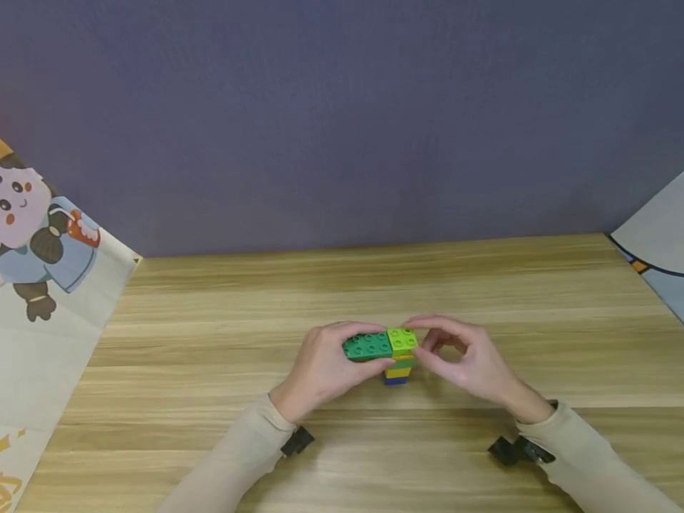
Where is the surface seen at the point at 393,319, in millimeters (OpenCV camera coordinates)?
(90, 124, 602)

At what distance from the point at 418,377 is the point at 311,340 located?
0.741 feet

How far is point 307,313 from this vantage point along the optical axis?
61.5cm

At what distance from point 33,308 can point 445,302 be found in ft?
2.189

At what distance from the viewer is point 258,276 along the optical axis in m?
0.678

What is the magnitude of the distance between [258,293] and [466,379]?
40.5 centimetres

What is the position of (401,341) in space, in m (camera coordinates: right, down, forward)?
(0.072, 0.117, 0.421)

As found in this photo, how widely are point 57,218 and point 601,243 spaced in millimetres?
1012

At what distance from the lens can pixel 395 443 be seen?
1.540 feet

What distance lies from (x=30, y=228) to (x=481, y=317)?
2.441ft

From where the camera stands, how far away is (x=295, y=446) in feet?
1.263

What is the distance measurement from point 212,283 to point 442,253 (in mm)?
475

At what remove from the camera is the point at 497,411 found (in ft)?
1.662

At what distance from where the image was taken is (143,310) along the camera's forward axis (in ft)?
2.047

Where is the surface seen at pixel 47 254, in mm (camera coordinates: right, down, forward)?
(-472, -3, 486)

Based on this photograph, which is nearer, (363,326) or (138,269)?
(363,326)

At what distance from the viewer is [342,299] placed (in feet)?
2.088

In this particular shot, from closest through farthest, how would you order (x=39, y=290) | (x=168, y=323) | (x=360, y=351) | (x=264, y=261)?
(x=360, y=351) < (x=39, y=290) < (x=168, y=323) < (x=264, y=261)

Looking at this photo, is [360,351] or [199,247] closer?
[360,351]

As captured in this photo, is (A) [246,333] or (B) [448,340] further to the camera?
(A) [246,333]

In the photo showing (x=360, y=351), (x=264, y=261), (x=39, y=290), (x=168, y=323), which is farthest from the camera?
(x=264, y=261)

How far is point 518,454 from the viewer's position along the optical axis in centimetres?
40.4

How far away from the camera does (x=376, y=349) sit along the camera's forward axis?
41.8cm
